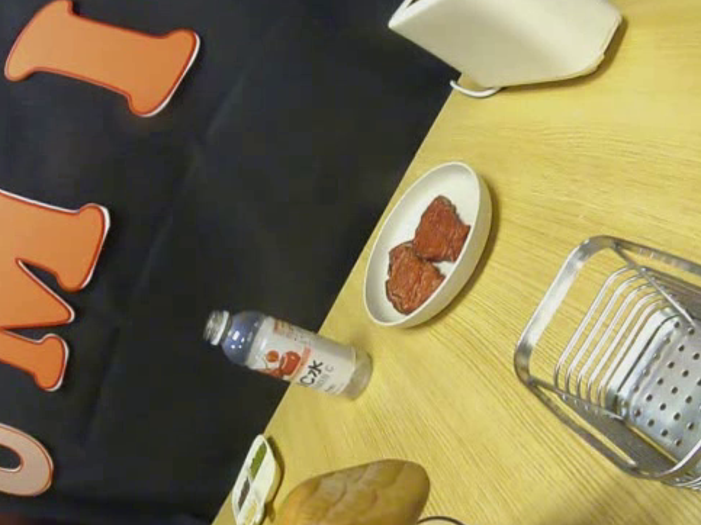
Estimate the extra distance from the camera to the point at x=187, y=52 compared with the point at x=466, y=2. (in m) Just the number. 0.263
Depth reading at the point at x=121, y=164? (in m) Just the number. 0.605
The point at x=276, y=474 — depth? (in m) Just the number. 0.589
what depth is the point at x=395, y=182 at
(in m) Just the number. 0.699
